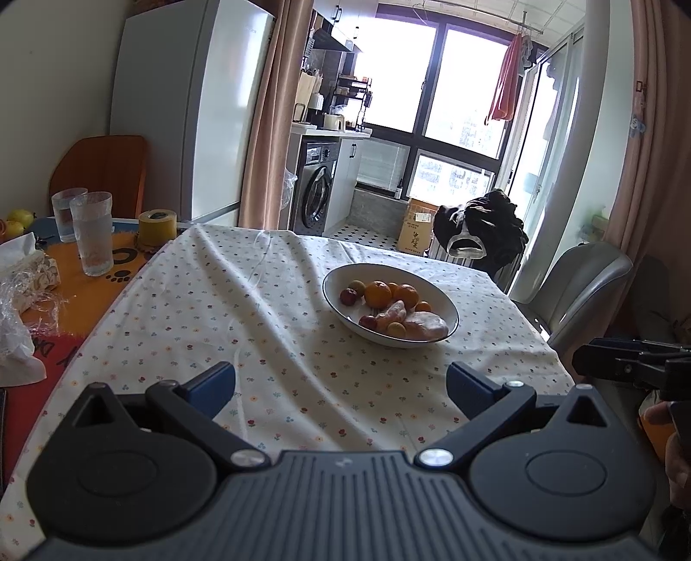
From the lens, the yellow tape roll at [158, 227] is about five hundred thirty-four millimetres away.
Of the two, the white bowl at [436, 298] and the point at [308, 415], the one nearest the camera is the point at [308, 415].
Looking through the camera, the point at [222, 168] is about one thousand one hundred twenty-seven millimetres away.
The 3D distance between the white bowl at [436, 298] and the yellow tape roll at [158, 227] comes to five hundred twenty-four millimetres.
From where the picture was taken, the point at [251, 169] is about one thousand two hundred seventy-nine millimetres away.
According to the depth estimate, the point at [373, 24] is two thousand two hundred twenty millimetres from the camera.
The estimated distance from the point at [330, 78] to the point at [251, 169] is one thousand nine hundred sixty-six millimetres.
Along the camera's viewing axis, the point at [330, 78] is two thousand five hundred sixty-three millimetres out.
